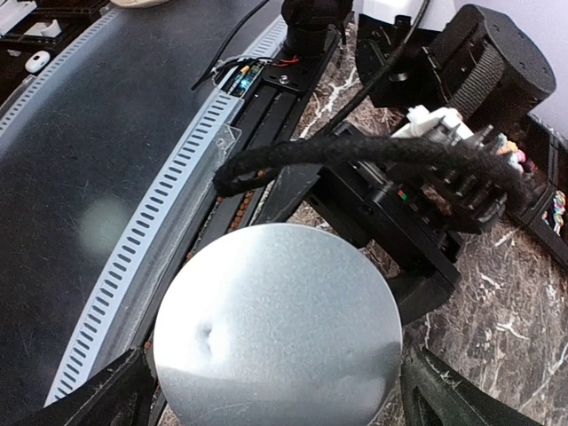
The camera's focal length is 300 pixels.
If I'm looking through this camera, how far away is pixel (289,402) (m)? 0.084
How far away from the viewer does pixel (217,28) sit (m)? 0.471
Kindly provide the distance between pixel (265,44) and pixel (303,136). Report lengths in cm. 20.3
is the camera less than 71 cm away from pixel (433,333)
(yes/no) Yes.
